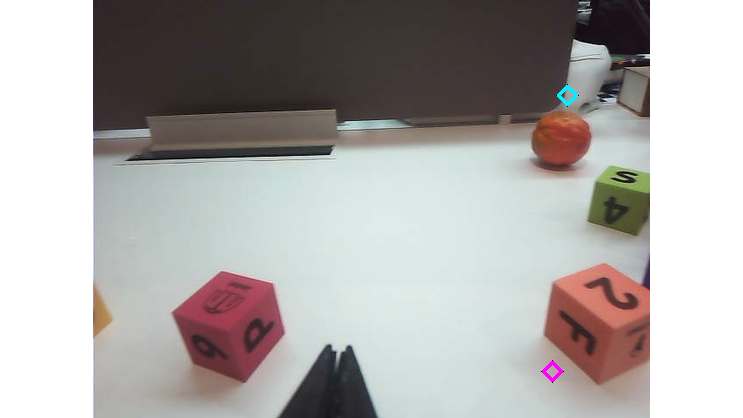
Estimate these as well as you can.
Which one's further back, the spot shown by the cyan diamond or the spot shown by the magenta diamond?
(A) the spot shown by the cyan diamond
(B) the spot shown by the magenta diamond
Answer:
(A)
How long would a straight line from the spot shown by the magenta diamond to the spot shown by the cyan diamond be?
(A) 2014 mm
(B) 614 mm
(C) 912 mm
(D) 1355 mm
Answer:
(B)
